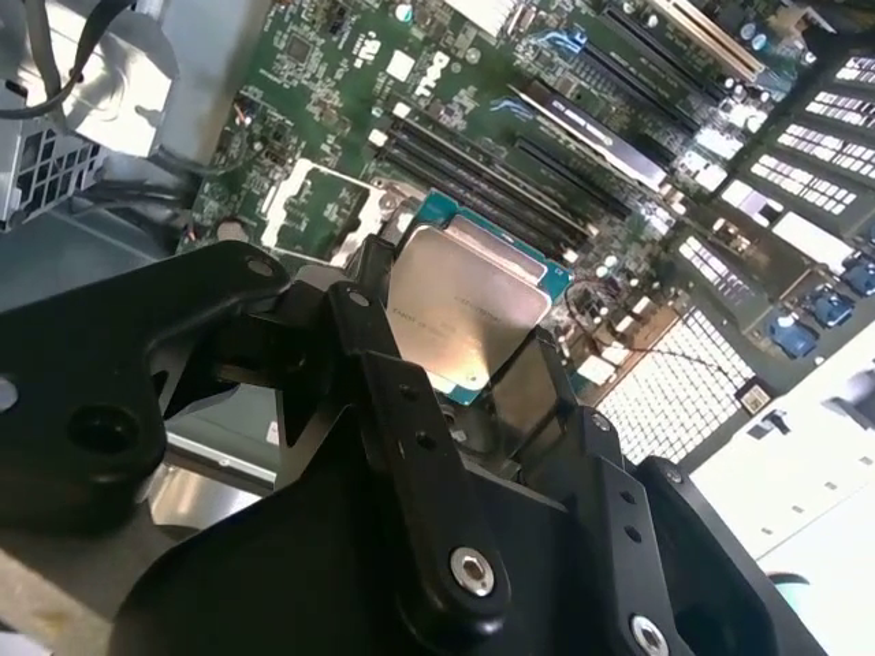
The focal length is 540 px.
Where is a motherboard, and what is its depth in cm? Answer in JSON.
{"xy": [557, 116], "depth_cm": 25.7}
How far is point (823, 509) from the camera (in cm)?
55.1
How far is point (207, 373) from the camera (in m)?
0.10
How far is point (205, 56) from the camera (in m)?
0.32
